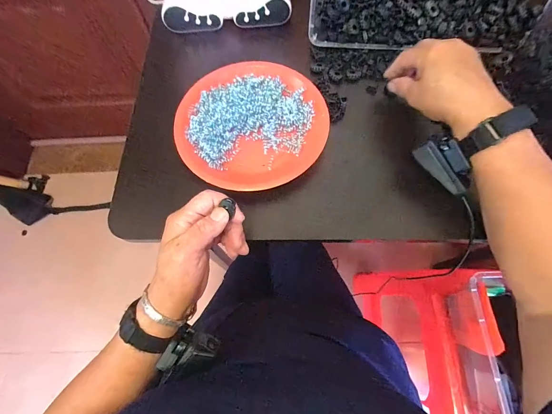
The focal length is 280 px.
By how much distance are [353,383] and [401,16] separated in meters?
0.478

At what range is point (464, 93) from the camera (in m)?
0.287

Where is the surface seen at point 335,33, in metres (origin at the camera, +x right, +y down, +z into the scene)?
(0.085, -0.248, 0.402)

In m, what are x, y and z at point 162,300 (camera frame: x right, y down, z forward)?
(-0.102, 0.084, 0.252)

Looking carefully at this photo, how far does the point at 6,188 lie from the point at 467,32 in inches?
63.10

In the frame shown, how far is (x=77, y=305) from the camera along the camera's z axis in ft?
4.365

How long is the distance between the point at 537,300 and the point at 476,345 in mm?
290

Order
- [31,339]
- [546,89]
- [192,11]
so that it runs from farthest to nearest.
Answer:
[31,339] > [192,11] > [546,89]

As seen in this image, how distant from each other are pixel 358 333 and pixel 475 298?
0.193m

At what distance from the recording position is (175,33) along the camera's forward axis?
442 mm

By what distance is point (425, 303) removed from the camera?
584 millimetres

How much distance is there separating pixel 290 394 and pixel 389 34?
0.473 m

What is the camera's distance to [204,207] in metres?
0.269

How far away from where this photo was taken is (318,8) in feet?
1.274

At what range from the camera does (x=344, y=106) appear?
1.255 ft

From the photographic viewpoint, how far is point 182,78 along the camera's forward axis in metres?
0.480

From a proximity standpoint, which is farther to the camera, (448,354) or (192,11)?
(448,354)

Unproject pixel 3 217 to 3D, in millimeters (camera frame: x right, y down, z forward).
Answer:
(-1081, 42, 1114)

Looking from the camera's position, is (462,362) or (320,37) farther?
(462,362)

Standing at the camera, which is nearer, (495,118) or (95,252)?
(495,118)

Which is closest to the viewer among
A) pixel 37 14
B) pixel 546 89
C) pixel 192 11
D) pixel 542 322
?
pixel 542 322

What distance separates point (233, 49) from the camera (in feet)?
1.547

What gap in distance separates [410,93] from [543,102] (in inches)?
7.24
